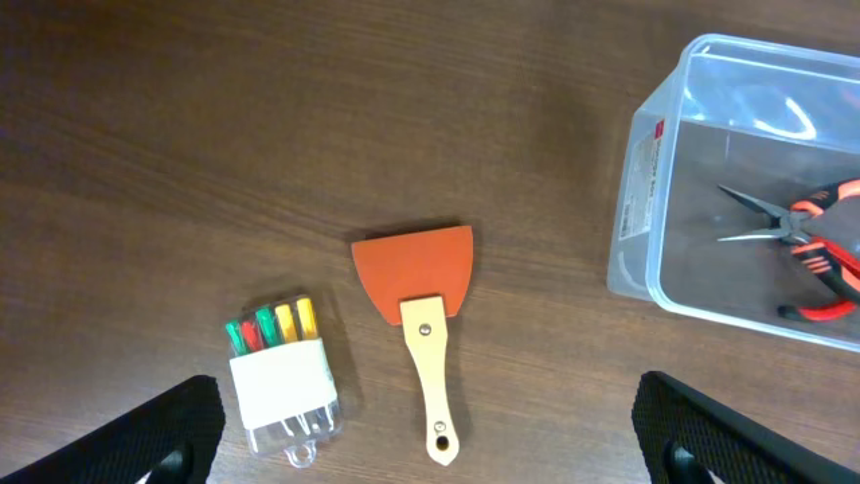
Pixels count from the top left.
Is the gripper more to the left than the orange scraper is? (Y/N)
N
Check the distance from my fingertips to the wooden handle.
252 millimeters
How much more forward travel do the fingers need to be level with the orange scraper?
238 millimeters
